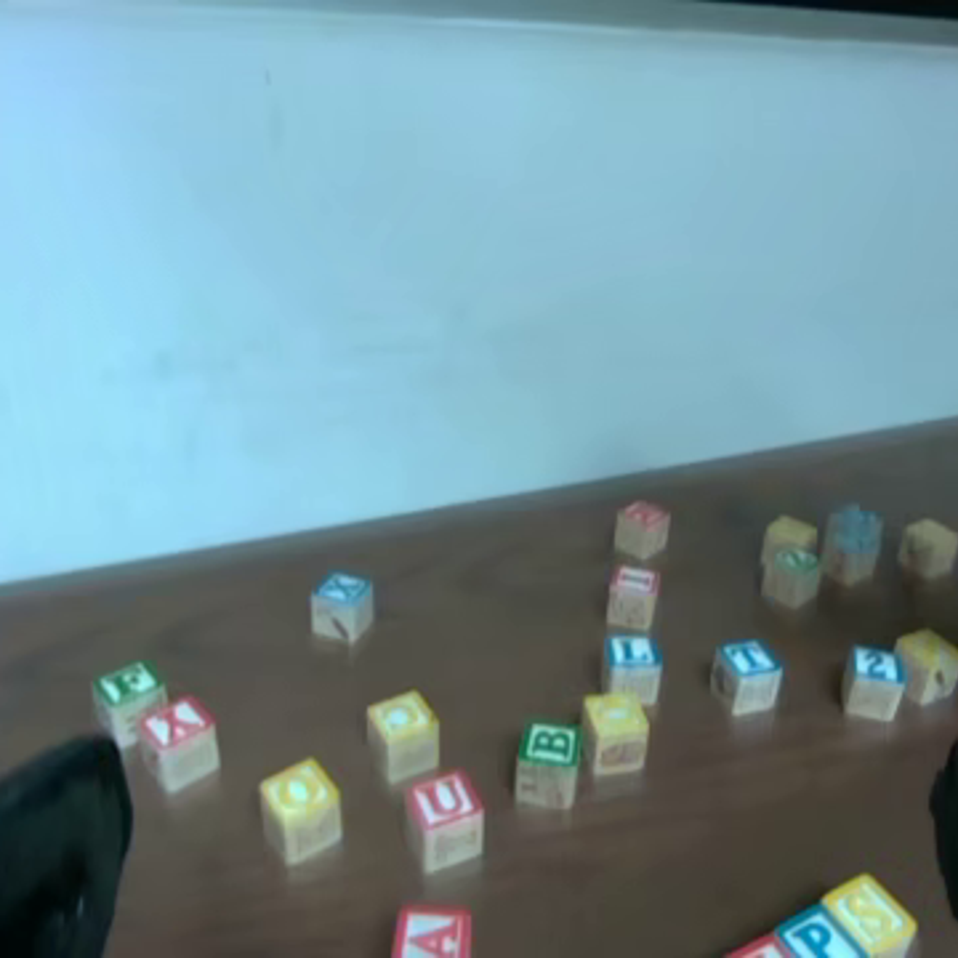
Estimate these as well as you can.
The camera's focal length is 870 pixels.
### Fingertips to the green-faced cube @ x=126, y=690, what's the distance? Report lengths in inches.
Around 17.0 in, I'd say.

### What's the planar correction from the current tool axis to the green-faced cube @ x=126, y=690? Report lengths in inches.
To center the green-faced cube @ x=126, y=690 on the tool axis, the gripper moves 8.5 in to the left and 9.2 in down.

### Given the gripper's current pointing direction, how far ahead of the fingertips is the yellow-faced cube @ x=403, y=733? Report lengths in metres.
Approx. 0.275 m.

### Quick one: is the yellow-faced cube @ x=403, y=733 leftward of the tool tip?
Yes.

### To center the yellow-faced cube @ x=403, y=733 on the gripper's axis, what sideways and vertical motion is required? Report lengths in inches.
You'd move 2.5 in to the left and 9.6 in down.

